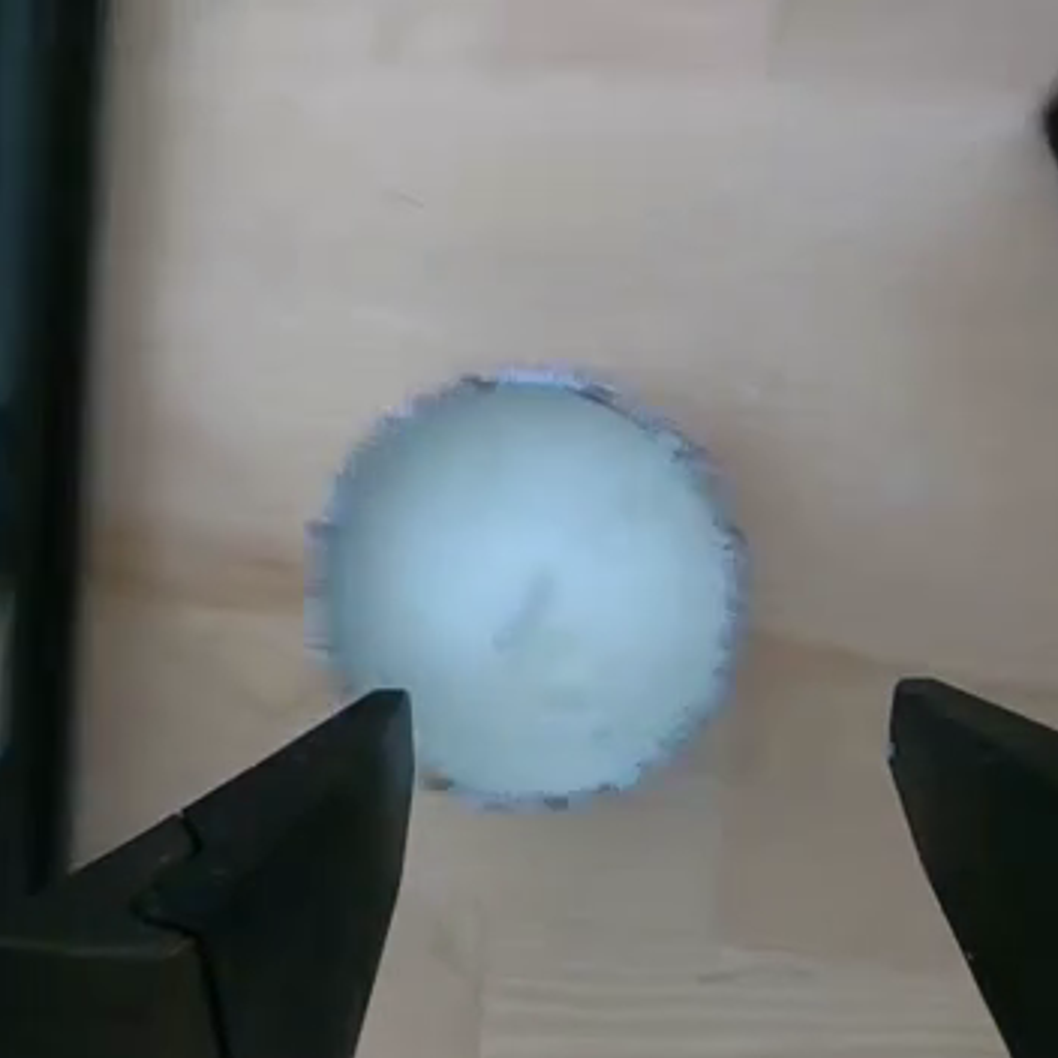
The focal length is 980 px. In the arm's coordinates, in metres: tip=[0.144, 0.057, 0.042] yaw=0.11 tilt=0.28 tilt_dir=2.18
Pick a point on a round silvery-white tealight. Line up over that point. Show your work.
Round silvery-white tealight: pixel (530, 584)
Going straight down, the gripper lands at: (648, 678)
Gap right in the picture ~ -0.016 m
Gap up in the picture ~ 0.012 m
Picture right, in the arm's axes = (cos(yaw), sin(yaw)) = (cos(0.11), sin(0.11)) = (0.994, 0.110)
Picture up, in the arm's axes = (-sin(yaw), cos(yaw)) = (-0.110, 0.994)
Move = gap right * picture right + gap up * picture up = -0.016 * (0.994, 0.110) + 0.012 * (-0.110, 0.994) = (-0.017, 0.010) m
Target = tip + move = (0.144, 0.057) + (-0.017, 0.010) = (0.127, 0.067) m
Distance to move = sqrt((-0.017)**2 + 0.010**2) = 0.01972 m
Already lined up (within 0.02 m)? 0.01972 < 0.02, so yes
